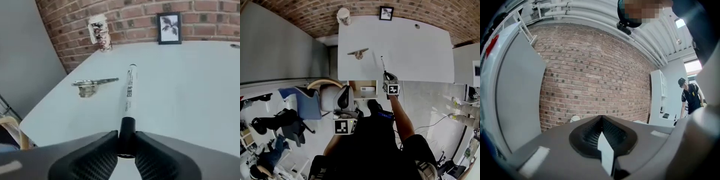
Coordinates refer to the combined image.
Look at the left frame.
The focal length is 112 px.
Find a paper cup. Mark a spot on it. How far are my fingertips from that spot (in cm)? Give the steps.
Where the fingertips would meet: pixel (119, 131), depth ≈ 10.7 cm
Paper cup: pixel (100, 32), depth ≈ 50.3 cm
Forward = object depth - fingertip depth = 50.3 - 10.7 = 39.6 cm
Right of the fingertips ≈ -11.5 cm
Down from the fingertips ≈ -26.8 cm
Distance = sqrt(forward^2 + right^2 + down^2) = sqrt(39.6^2 + (-11.5)^2 + (-26.8)^2) = 49.2 cm
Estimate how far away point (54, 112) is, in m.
0.278
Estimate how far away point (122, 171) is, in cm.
14.4
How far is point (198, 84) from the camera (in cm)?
25.3
